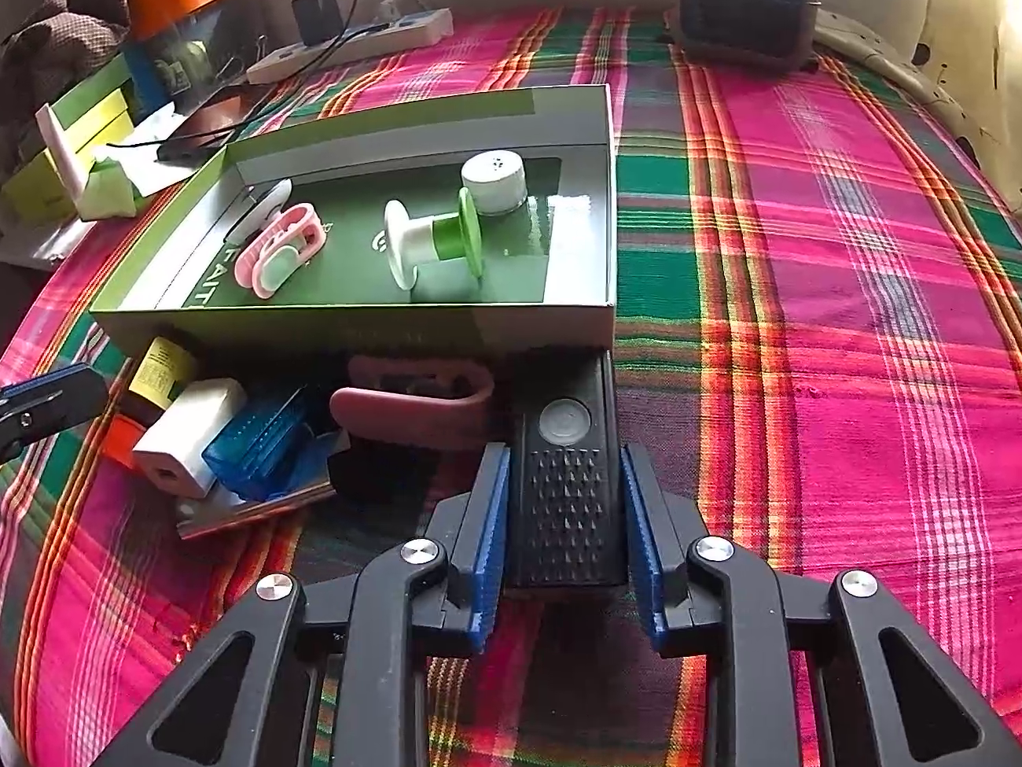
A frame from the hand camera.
Q: From the camera's view, to catch the white cap located at (x=494, y=183) before it topples sideways into the pink clip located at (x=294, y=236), put the support on its left or right side?
A: left
Q: Sweeping the gripper from the image's left edge toward its right edge, which object does it meet first, the pink clip or the white cap located at (x=494, y=183)?
A: the pink clip
